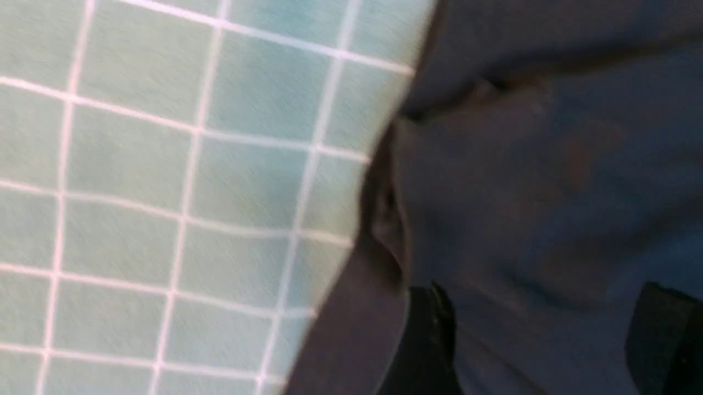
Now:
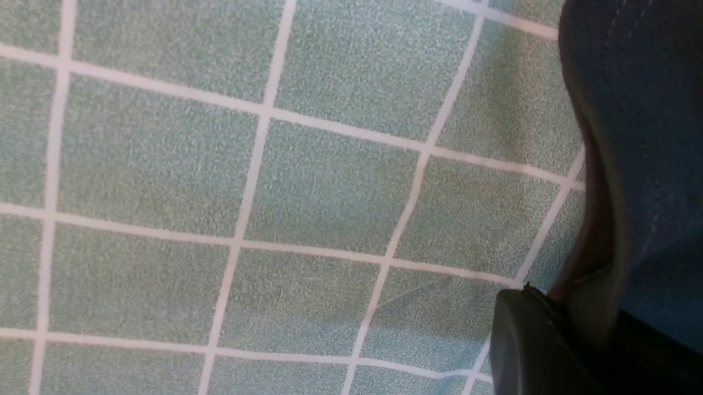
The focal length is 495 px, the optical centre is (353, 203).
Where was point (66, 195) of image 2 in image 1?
out of view
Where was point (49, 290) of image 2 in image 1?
out of view
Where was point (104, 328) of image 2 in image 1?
out of view
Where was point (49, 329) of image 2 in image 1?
out of view
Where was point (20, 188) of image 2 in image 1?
out of view
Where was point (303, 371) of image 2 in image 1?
out of view
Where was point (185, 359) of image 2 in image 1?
out of view
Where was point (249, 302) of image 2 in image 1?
out of view
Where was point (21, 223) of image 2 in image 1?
out of view
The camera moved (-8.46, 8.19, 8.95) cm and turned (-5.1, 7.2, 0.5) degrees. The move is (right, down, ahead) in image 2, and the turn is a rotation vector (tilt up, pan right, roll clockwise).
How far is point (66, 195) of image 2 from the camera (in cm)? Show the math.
In image 1: out of view, so can't triangulate
Depth ≈ 12.8 cm
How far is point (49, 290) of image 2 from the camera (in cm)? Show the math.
In image 1: out of view, so can't triangulate
Depth ≈ 13.8 cm
